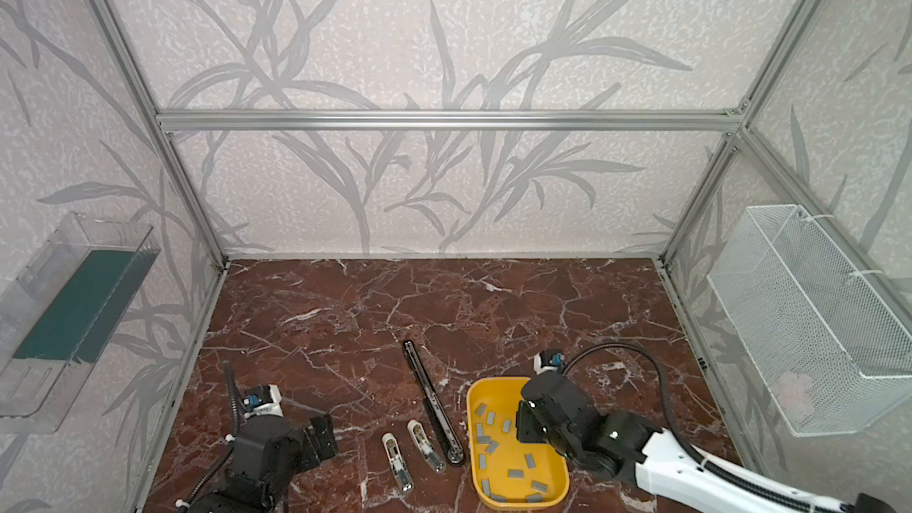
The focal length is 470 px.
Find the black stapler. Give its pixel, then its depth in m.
(440, 421), 0.917 m
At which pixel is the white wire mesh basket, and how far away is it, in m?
(818, 368), 0.787 m
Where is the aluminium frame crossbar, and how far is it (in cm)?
(679, 120), 97.0 cm
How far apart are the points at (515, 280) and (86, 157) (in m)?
0.916
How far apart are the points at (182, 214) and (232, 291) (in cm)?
21.2
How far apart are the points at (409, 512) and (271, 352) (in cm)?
46.3
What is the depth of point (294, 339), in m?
1.074
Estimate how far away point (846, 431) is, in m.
0.720
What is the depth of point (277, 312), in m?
1.130
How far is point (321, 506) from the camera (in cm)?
84.7
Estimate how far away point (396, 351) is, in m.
1.053
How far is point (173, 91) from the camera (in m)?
0.933
